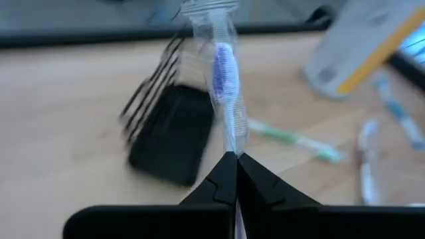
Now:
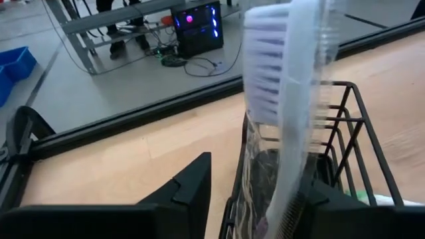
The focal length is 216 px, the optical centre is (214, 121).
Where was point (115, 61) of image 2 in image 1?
out of view
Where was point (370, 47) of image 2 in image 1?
[272, 33]
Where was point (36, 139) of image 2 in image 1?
out of view
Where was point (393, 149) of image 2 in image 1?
[256, 99]
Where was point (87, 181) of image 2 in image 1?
[23, 83]
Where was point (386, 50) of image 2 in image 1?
[280, 38]
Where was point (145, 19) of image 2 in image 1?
out of view
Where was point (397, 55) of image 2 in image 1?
[284, 44]
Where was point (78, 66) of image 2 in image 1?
out of view
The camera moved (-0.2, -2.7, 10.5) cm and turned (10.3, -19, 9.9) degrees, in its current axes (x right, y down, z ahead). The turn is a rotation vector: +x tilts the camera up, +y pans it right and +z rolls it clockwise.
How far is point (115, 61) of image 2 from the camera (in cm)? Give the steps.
In image 1: out of view, so can't triangulate
Depth by eye: about 249.7 cm
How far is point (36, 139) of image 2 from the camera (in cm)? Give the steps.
In image 1: out of view, so can't triangulate
Depth by eye: about 28.9 cm
